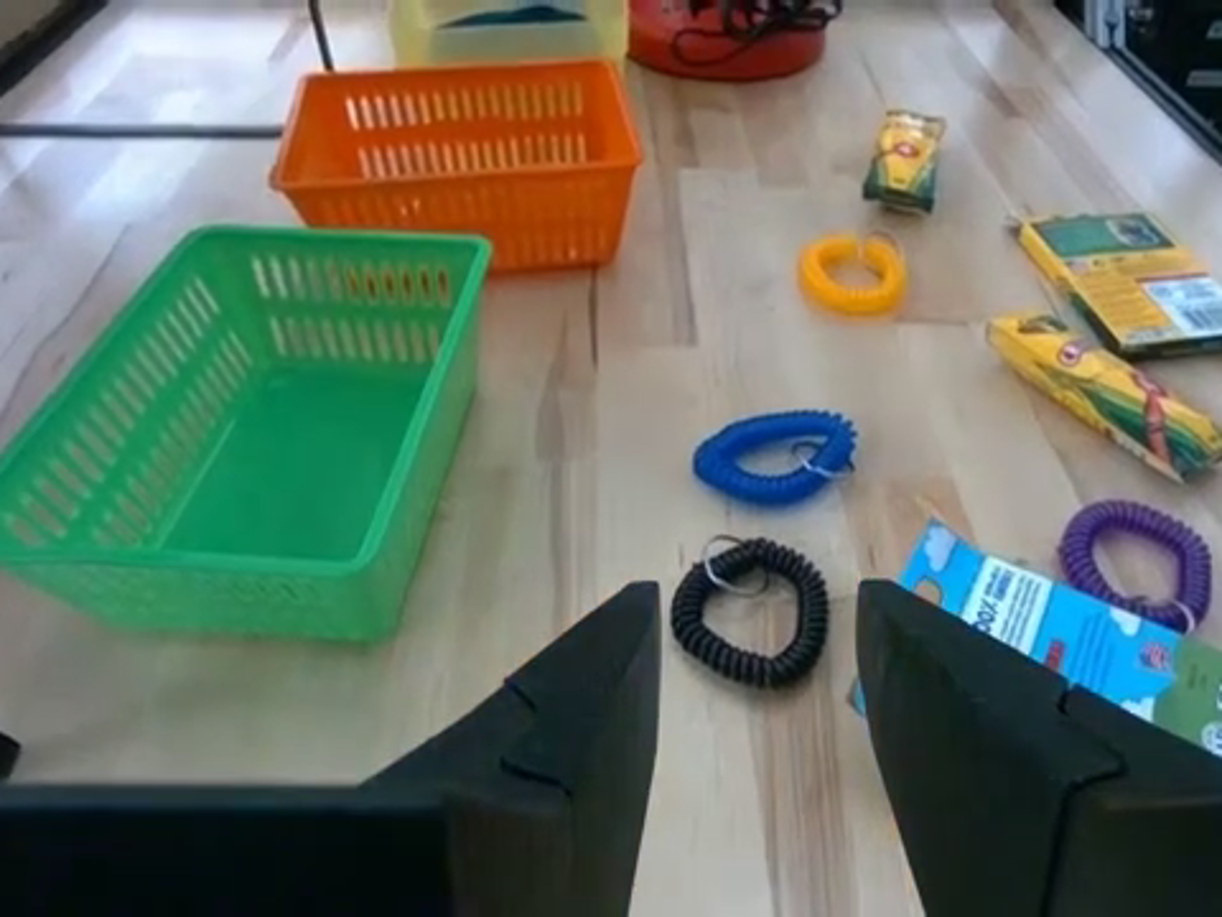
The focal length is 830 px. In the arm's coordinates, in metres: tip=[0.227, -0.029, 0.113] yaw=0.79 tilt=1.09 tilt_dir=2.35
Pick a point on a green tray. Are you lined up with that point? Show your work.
Green tray: pixel (225, 426)
Going straight down, the gripper lands at: (718, 898)
Gap right in the picture: about -0.181 m
Gap up in the picture: about 0.157 m
Picture right, in the arm's axes = (cos(yaw), sin(yaw)) = (cos(0.79), sin(0.79)) = (0.704, 0.710)
Picture up, in the arm's axes = (-sin(yaw), cos(yaw)) = (-0.710, 0.704)
Move = gap right * picture right + gap up * picture up = -0.181 * (0.704, 0.710) + 0.157 * (-0.710, 0.704) = (-0.239, -0.018) m
Target = tip + move = (0.227, -0.029) + (-0.239, -0.018) = (-0.012, -0.047) m
Length of the move = sqrt((-0.239)^2 + (-0.018)^2) = 0.240 m
Lined up (within 0.02 m)? 0.240 >= 0.02, so no
